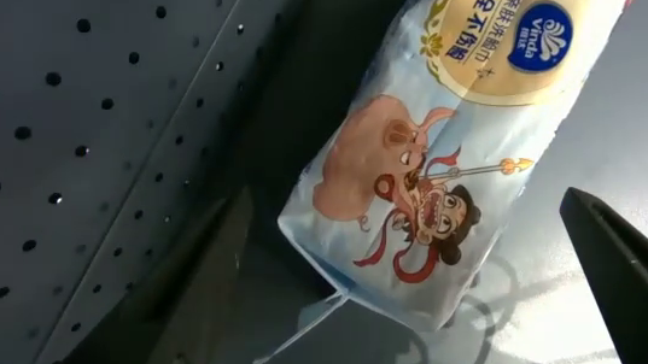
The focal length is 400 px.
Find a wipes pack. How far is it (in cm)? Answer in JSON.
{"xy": [410, 199], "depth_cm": 13.1}
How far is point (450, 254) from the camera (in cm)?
12.9
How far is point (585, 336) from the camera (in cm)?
21.4
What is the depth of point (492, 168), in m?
0.127
